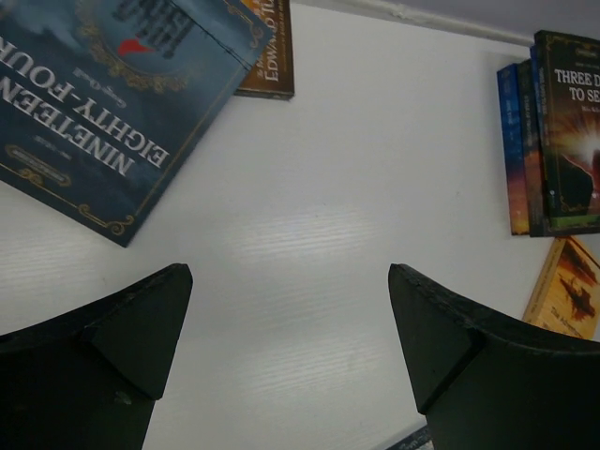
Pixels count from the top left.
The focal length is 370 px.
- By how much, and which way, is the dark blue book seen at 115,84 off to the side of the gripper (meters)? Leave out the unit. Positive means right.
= -0.12
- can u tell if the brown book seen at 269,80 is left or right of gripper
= left
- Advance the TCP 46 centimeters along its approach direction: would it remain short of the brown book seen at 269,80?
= no
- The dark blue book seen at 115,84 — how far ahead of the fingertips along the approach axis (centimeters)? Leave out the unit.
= 16
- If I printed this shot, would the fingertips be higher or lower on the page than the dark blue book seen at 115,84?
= lower
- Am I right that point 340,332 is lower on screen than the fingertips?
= yes
